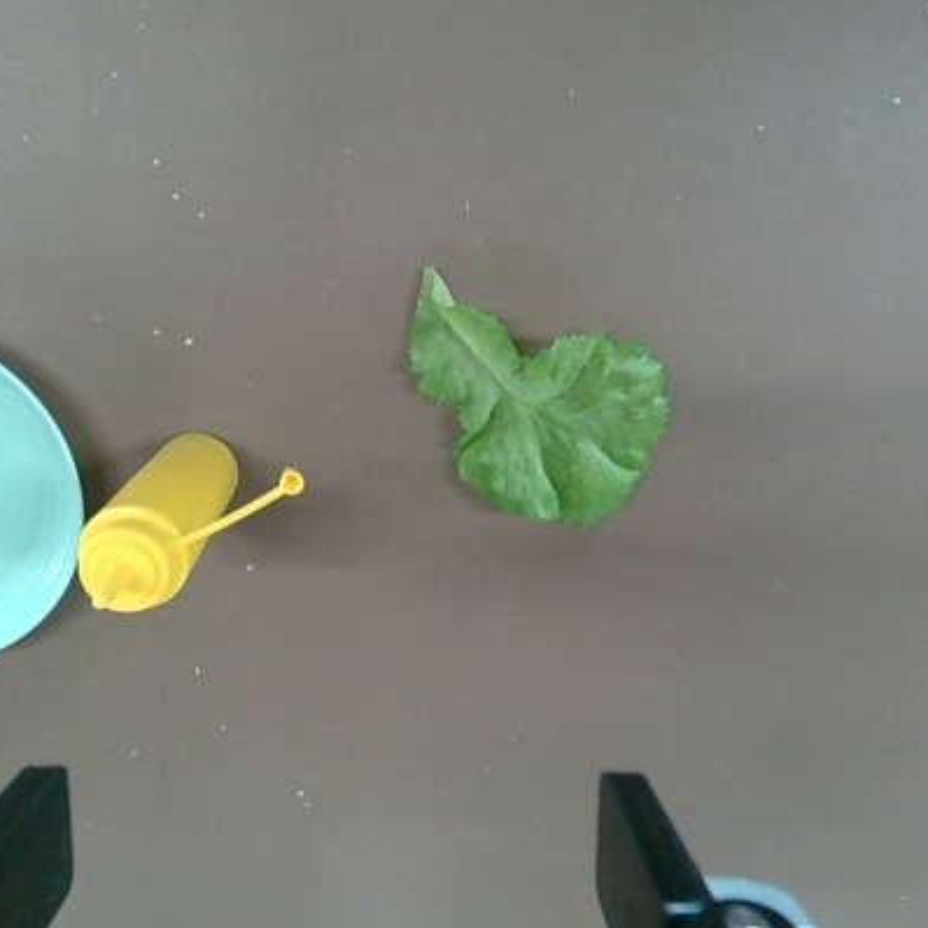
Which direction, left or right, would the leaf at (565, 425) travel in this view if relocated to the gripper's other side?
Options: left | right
left
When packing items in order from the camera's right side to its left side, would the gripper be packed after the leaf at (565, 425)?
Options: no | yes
yes
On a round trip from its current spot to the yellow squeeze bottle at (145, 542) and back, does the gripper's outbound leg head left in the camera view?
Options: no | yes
yes
